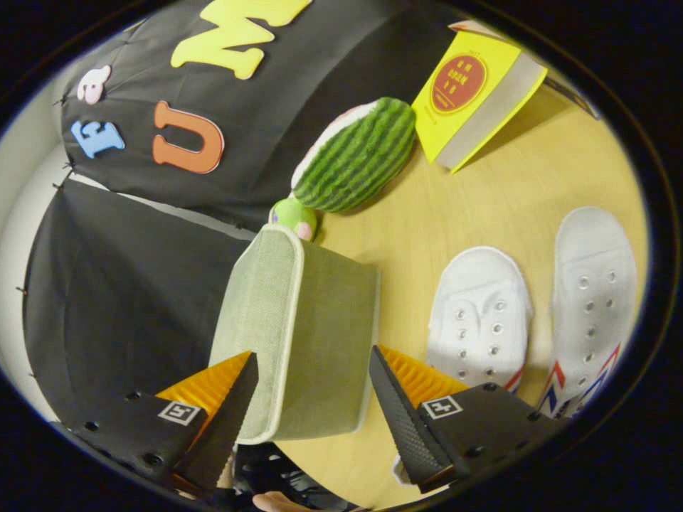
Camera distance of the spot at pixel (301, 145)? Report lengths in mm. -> 584 mm
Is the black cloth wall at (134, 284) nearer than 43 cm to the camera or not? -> No
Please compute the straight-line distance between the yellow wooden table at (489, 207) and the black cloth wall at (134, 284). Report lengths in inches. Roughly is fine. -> 49 in
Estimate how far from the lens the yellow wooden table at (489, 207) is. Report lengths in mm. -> 214 mm
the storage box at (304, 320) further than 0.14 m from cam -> Yes
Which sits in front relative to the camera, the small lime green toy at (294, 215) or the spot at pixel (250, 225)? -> The small lime green toy at (294, 215)
